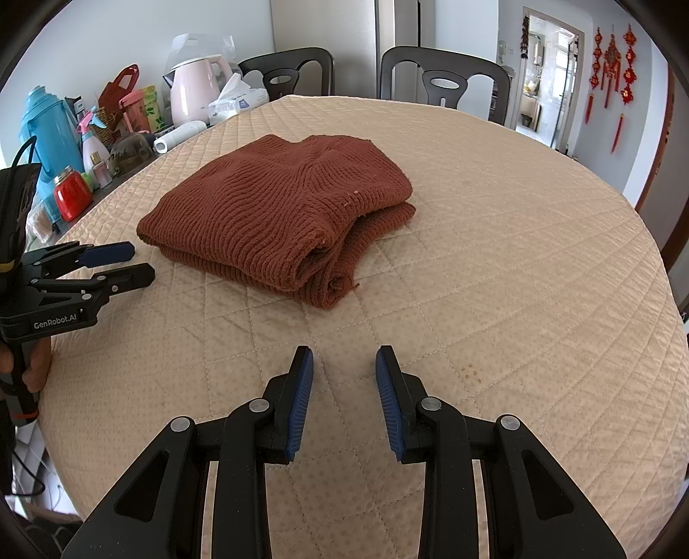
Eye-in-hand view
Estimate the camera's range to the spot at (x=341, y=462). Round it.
10 cm

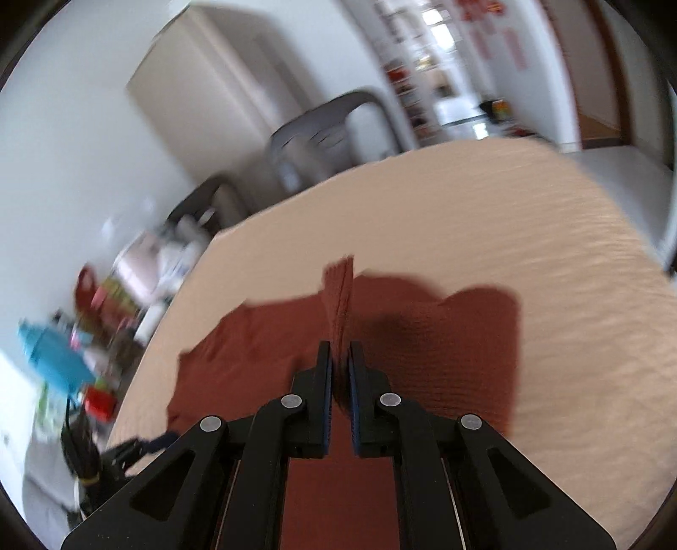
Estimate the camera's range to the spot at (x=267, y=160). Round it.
103 cm

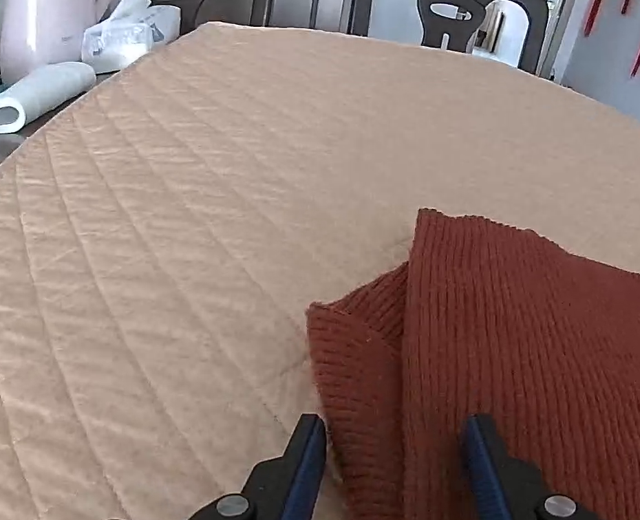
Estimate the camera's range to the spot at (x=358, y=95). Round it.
37 cm

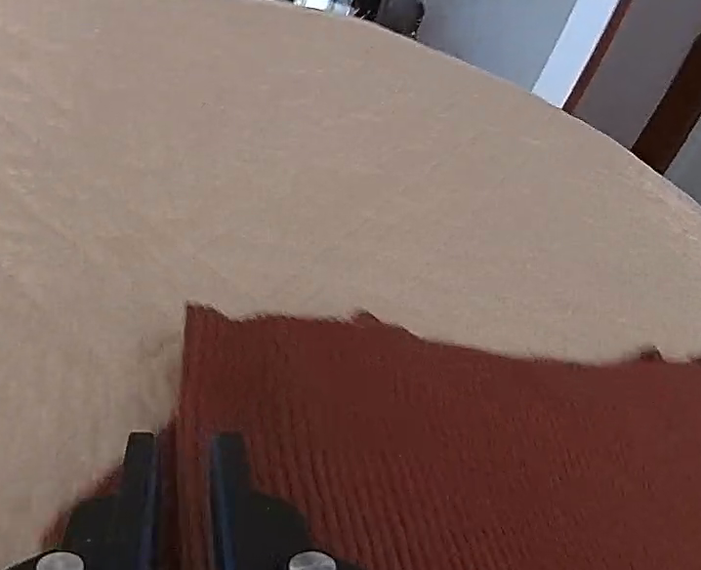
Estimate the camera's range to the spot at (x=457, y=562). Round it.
16 cm

